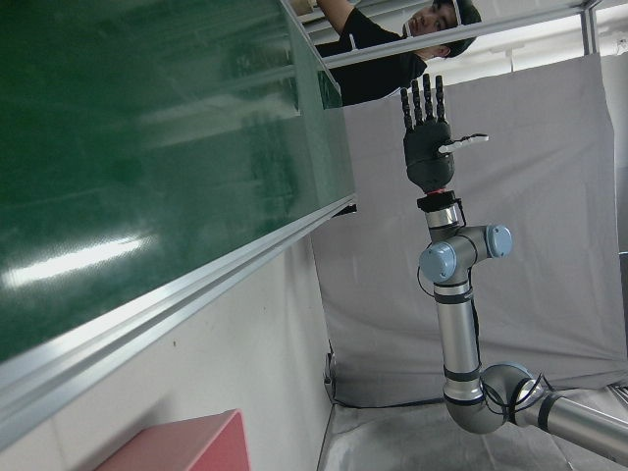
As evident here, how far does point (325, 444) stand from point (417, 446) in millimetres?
257

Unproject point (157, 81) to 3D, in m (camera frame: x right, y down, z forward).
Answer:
(-0.071, -0.069, 0.204)

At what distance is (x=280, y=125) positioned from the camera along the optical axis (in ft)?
1.442

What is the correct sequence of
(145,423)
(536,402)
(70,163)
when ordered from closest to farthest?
(70,163)
(145,423)
(536,402)

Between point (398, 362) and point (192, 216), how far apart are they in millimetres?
1417

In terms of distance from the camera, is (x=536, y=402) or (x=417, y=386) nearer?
(x=536, y=402)

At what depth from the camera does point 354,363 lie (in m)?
1.553

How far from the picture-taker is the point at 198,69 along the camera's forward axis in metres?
0.256

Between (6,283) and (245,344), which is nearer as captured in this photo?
(6,283)

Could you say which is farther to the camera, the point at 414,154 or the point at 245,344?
the point at 414,154

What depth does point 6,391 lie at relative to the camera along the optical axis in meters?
0.109

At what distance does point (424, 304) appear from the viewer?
148.3cm

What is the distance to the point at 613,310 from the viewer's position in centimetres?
139.2

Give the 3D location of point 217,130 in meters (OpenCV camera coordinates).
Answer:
(-0.059, -0.063, 0.269)

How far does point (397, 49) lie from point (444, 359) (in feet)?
3.028

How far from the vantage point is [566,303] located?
140.9cm

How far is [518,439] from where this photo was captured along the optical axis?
48.64 inches

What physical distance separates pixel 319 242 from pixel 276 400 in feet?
2.222

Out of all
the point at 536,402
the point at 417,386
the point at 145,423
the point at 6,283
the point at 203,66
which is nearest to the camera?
the point at 6,283

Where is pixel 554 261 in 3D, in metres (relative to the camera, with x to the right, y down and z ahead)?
(0.738, 0.081, 1.396)

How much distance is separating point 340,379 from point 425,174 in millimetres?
808

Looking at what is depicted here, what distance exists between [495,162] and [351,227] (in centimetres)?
48.4

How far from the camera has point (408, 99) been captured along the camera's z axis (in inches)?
44.41
